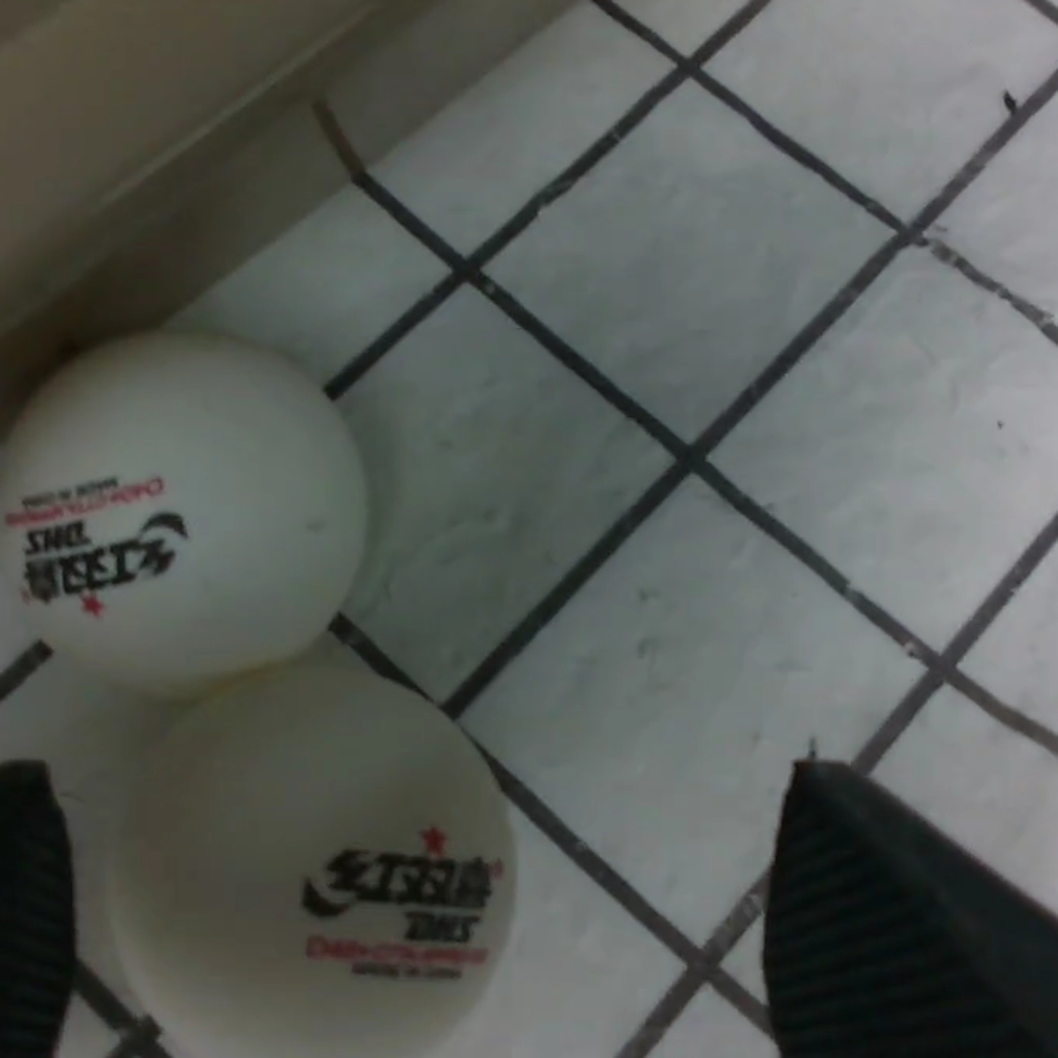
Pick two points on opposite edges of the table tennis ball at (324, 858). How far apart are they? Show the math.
Real size ≈ 3.7 cm
Edge pixels: (113, 858), (514, 858)
Size in pixels = 514 - 113 = 401 px
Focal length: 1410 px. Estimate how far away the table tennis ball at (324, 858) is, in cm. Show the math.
Depth = focal length × real size / size in pixels = 1410 × 3.7 / 401 = 13.0 cm
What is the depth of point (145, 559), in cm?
13.5
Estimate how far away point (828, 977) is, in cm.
10.4
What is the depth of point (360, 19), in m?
0.097
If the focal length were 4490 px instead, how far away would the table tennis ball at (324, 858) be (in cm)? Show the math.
Depth = focal length × real size / size in pixels = 4490 × 3.7 / 401 = 41.4 cm
